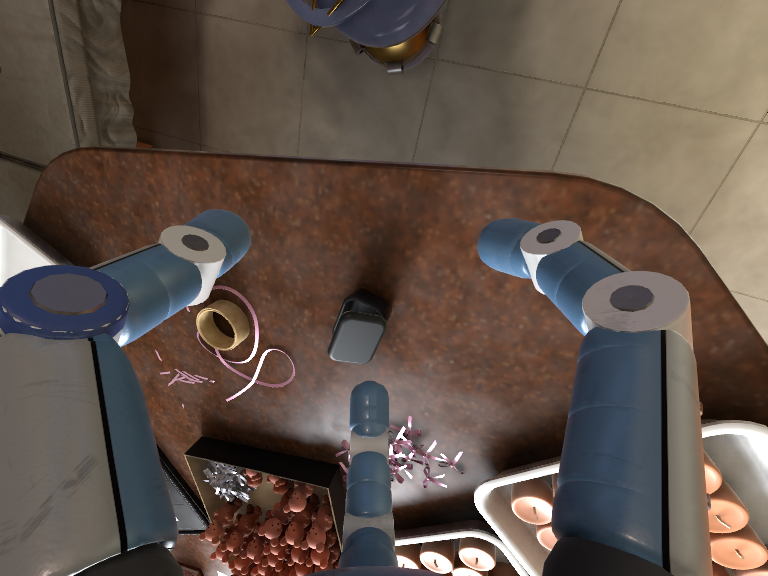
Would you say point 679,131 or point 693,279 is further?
point 679,131

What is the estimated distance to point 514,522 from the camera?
30.9 centimetres

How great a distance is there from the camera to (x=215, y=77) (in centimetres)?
105.1

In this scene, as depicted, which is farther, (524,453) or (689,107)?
(689,107)

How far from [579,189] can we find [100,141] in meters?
0.985

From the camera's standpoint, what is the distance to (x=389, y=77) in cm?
91.2

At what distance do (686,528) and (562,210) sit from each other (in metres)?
0.200

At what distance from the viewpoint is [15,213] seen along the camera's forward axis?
34.36 inches

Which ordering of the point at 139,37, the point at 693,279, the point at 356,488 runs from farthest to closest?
the point at 139,37, the point at 693,279, the point at 356,488

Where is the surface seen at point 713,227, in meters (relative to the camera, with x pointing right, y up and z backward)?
(0.794, 0.146, -0.831)

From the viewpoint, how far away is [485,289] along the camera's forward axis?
9.70 inches

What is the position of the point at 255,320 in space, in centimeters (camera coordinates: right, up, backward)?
(-12.0, -3.0, -32.2)

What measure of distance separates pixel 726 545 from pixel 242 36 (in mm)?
1328

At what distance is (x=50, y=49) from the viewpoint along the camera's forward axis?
65.7 cm

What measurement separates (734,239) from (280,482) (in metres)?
1.106

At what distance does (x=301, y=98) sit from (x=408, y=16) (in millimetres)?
466

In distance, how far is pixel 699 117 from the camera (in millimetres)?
762

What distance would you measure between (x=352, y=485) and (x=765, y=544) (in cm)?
33.8

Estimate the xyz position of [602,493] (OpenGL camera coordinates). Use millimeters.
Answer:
(30, -28, -47)

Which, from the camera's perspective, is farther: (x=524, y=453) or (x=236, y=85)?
(x=236, y=85)

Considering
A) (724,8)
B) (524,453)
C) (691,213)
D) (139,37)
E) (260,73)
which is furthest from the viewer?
(139,37)

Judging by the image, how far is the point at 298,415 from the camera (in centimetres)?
35.8

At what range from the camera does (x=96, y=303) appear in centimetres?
6.3
